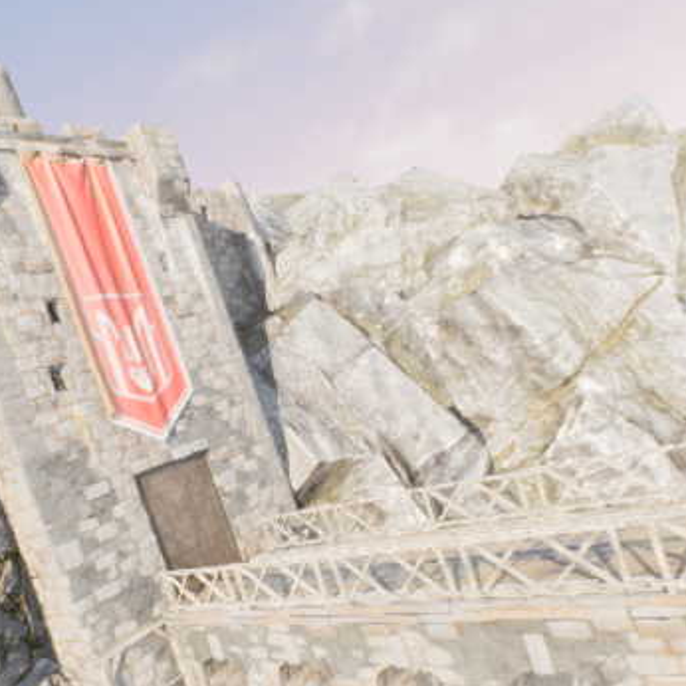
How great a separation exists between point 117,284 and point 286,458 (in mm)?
8883

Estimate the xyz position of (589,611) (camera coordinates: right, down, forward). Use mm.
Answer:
(3879, 4304, 10029)

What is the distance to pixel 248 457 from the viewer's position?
2118 centimetres

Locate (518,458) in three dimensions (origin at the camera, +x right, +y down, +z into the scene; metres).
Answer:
(6.95, 4.83, 26.09)

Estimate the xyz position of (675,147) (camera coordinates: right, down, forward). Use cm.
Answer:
(1425, -817, 3116)

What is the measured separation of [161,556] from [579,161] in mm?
25727

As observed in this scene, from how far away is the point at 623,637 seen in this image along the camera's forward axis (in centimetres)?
1007

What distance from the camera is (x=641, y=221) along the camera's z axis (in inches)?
1127

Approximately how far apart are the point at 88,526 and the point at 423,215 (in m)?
22.8

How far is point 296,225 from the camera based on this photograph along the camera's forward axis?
107 ft

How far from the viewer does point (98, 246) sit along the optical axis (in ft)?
61.8

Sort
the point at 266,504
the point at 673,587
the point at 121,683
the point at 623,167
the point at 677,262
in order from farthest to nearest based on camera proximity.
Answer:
the point at 623,167 > the point at 677,262 > the point at 266,504 > the point at 121,683 > the point at 673,587

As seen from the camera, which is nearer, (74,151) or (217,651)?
(217,651)

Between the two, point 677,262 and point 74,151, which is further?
point 677,262

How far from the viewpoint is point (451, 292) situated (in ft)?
96.7

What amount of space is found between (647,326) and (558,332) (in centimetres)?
322

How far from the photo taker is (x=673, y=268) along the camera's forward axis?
2716 cm

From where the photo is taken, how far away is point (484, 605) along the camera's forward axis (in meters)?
11.0

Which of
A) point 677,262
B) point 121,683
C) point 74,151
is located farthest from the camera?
point 677,262

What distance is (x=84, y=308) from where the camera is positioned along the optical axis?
17.8m

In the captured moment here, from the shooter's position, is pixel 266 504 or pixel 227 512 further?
pixel 266 504

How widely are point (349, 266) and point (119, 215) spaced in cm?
1257

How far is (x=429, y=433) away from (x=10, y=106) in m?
20.2
